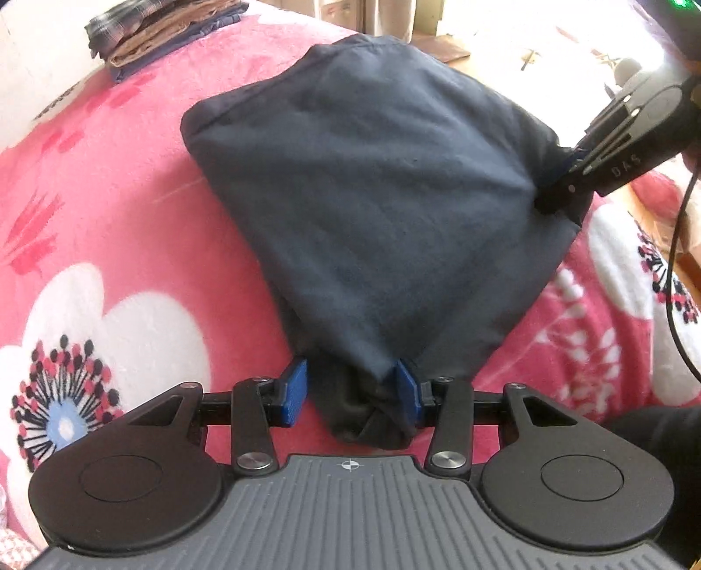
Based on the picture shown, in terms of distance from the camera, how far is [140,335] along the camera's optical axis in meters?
0.17

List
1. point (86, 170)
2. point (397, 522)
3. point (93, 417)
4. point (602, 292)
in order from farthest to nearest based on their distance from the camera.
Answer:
point (86, 170) → point (602, 292) → point (93, 417) → point (397, 522)

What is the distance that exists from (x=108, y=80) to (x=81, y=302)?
394 mm

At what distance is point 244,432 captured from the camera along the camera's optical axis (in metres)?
0.07

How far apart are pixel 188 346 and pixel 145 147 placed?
19.7 cm

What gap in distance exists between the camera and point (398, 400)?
0.14 meters

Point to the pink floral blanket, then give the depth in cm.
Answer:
[132,197], 21.0 cm

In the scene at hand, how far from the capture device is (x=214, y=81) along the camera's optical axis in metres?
0.27

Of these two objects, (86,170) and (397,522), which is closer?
(397,522)

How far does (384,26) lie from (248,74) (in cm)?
121.4

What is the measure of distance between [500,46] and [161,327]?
189.0cm

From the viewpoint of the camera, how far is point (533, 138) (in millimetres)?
200

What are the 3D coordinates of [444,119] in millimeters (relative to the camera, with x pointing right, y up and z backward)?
(62, 113, -192)

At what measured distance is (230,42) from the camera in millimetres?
309

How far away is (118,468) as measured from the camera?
48mm

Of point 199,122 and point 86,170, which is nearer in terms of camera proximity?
point 199,122

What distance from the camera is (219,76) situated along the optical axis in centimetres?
27.2

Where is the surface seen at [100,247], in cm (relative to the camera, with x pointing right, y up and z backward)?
(-18.8, 3.1, -19.2)

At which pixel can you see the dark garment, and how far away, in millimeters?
[364, 188], 173 millimeters
